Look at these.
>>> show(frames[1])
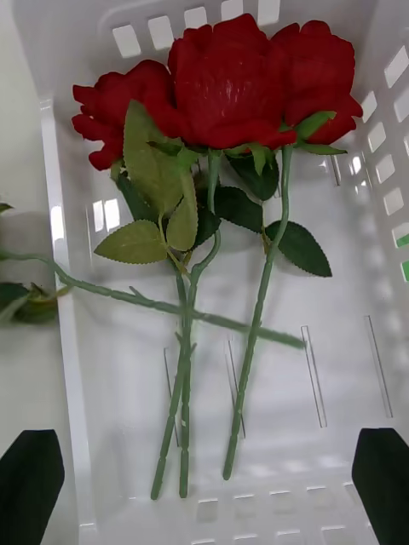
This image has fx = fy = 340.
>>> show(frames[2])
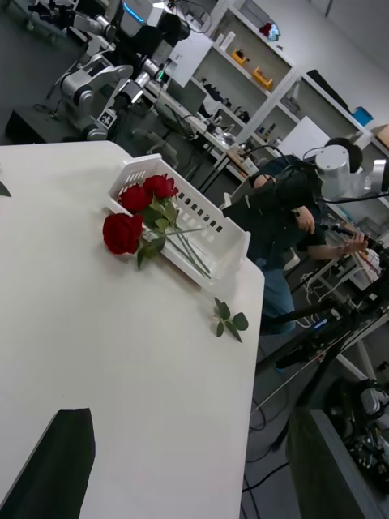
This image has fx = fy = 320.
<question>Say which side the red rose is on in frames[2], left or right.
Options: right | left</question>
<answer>left</answer>
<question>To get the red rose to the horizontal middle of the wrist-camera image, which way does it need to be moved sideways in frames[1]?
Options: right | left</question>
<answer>left</answer>
